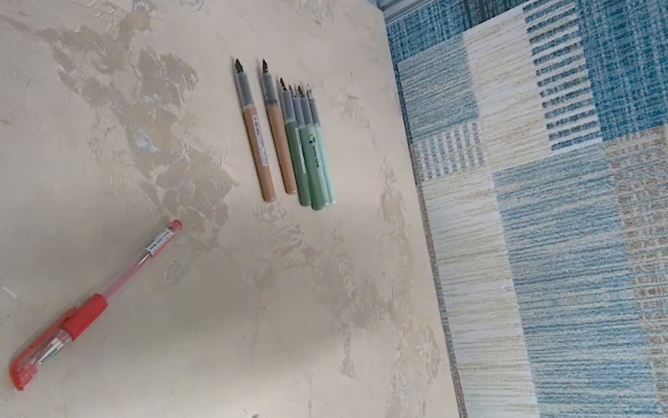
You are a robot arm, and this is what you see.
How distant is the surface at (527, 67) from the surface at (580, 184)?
They're about 178 mm apart.

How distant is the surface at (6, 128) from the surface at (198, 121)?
They're about 159 mm apart.

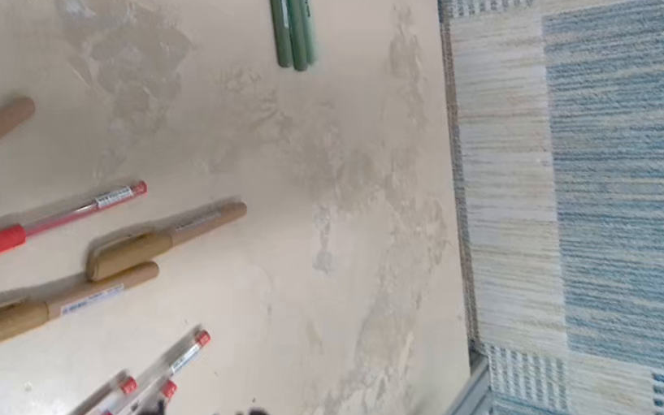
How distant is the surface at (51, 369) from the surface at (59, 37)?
They're about 174 mm apart.

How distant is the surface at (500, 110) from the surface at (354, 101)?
They're about 300 mm apart.

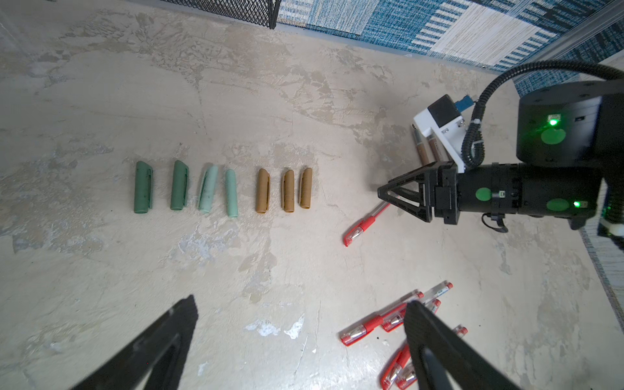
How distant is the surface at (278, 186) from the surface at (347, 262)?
They're about 145 mm apart.

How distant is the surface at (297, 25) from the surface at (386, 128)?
They're about 269 mm apart.

